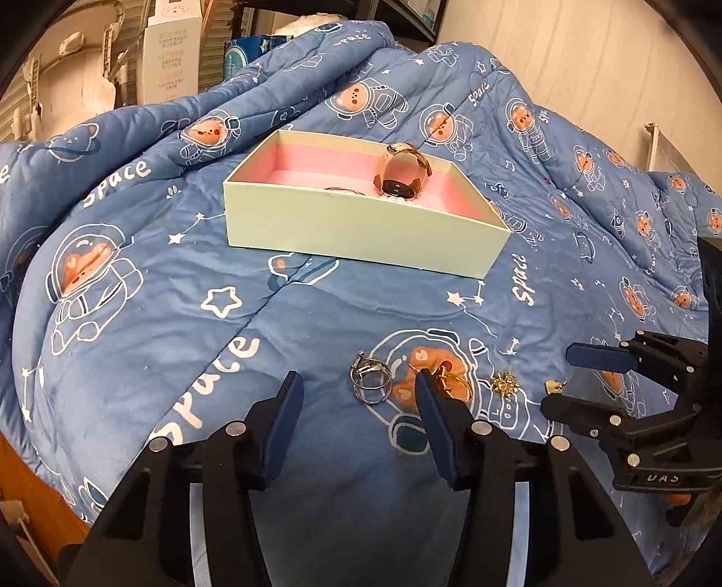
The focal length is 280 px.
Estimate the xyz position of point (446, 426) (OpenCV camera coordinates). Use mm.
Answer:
(27, 38, 77)

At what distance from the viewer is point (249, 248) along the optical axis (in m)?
0.179

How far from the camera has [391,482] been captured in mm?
96

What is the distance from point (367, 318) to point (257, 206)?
0.096 meters

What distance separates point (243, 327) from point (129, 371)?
0.220ft

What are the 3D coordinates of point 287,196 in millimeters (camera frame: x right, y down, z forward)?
(-43, -64, 152)

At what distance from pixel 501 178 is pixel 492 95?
0.544 ft

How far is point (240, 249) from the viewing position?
172mm

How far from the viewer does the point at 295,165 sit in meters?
0.272

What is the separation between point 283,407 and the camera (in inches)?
3.42

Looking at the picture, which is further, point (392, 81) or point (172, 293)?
point (392, 81)

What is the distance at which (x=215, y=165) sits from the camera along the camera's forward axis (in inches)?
9.72

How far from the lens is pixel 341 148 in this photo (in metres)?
0.260

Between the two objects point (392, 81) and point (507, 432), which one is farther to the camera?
point (392, 81)

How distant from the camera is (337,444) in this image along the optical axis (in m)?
0.105

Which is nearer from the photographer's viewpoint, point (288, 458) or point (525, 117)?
point (288, 458)

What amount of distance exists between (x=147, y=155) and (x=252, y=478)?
0.285 m

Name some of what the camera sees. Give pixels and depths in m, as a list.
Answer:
- quilt [136, 280]: 0.127 m
- box [361, 226]: 0.171 m
